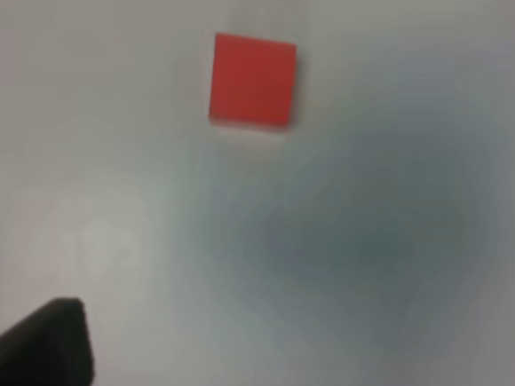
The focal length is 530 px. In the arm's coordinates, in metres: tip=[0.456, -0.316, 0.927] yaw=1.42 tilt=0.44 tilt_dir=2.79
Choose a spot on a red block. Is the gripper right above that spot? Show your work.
Red block: at (253, 69)
Where the gripper would land: (260, 253)
Offset right in the picture ~ -0.005 m
Offset up in the picture ~ 0.094 m
Picture right, in the arm's axes = (cos(yaw), sin(yaw)) = (cos(1.42), sin(1.42)) = (0.150, 0.989)
Picture up, in the arm's axes = (-sin(yaw), cos(yaw)) = (-0.989, 0.150)
Move = offset right * picture right + offset up * picture up = -0.005 * (0.150, 0.989) + 0.094 * (-0.989, 0.150) = (-0.094, 0.009) m
New position = tip + move = (0.456, -0.316) + (-0.094, 0.009) = (0.362, -0.307) m
Length of the move = sqrt((-0.094)**2 + 0.009**2) = 0.094 m
Lined up (within 0.02 m)? 0.094 >= 0.02, so no
